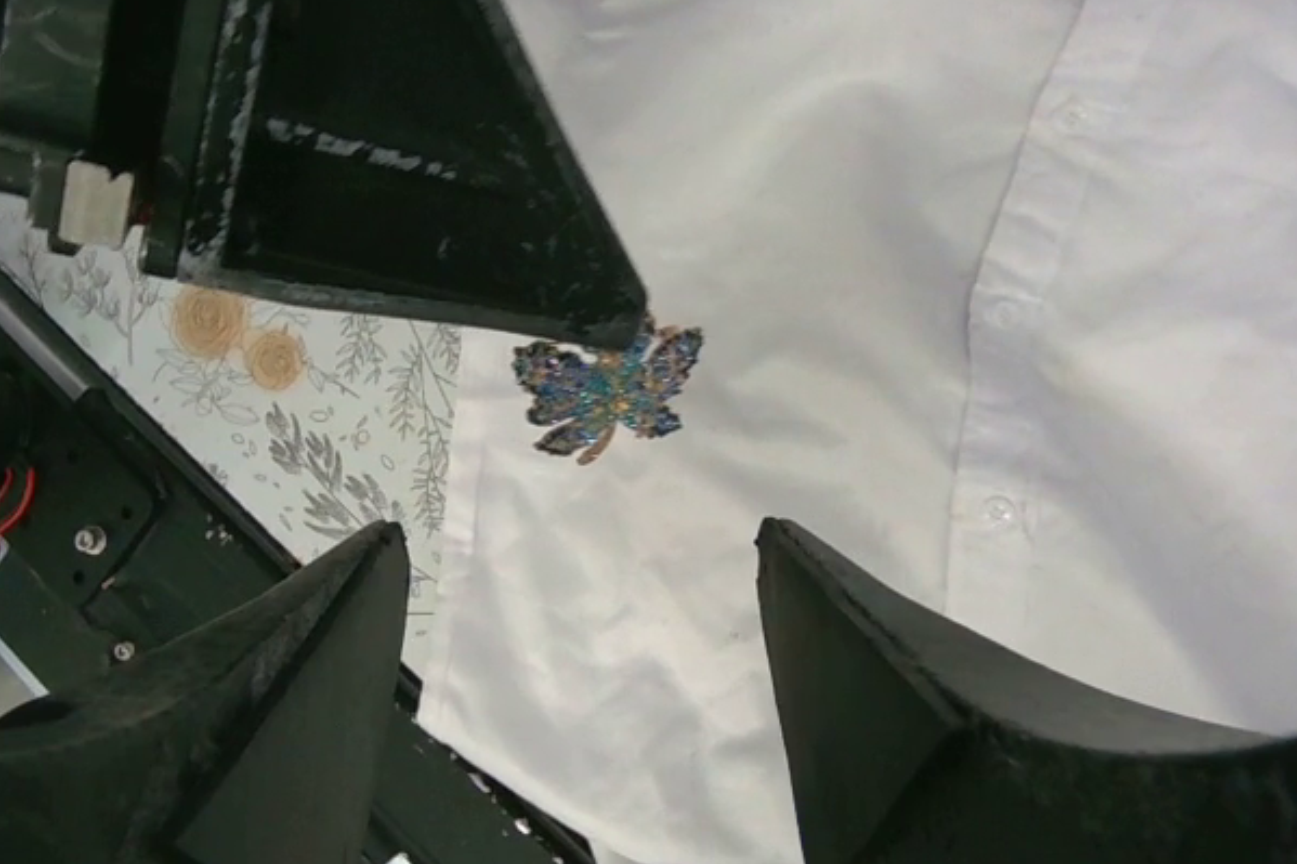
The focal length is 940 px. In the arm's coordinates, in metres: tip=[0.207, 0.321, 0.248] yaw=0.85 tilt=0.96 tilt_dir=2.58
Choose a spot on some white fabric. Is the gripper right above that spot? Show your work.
White fabric: pixel (1038, 161)
Spot straight below the gripper: (716, 511)
Gap right in the image ≈ 0.125 m
Gap up in the image ≈ 0.134 m
Image right, in the arm's axes = (cos(yaw), sin(yaw)) = (cos(0.85), sin(0.85)) = (0.660, 0.751)
Image up, in the arm's axes = (-sin(yaw), cos(yaw)) = (-0.751, 0.660)
Move = gap right × image right + gap up × image up = 0.125 × (0.660, 0.751) + 0.134 × (-0.751, 0.660) = (-0.018, 0.182) m
Goal = tip + move = (0.207, 0.321) + (-0.018, 0.182) = (0.189, 0.503) m
Distance to move = √((-0.018)² + 0.182²) = 0.183 m
Lined up (within 0.02 m)? 0.183 ≥ 0.02, so no
